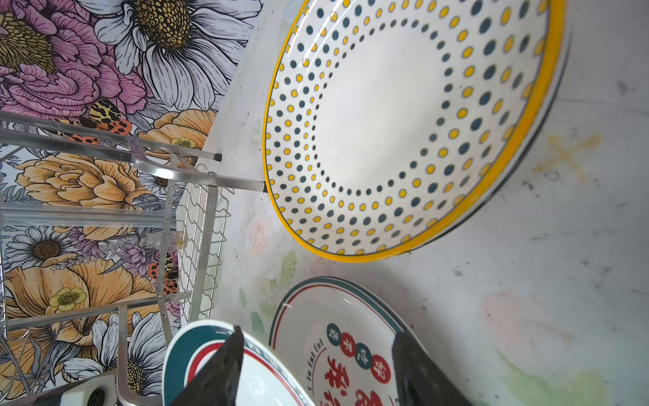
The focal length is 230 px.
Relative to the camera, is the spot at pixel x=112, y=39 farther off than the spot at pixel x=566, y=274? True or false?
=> True.
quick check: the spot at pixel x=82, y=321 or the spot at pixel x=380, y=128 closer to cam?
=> The spot at pixel x=380, y=128.
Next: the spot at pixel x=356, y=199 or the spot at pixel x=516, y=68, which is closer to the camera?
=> The spot at pixel x=516, y=68.
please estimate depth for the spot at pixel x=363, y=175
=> 18.5 centimeters.
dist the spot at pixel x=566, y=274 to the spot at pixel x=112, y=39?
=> 61.3 centimeters.
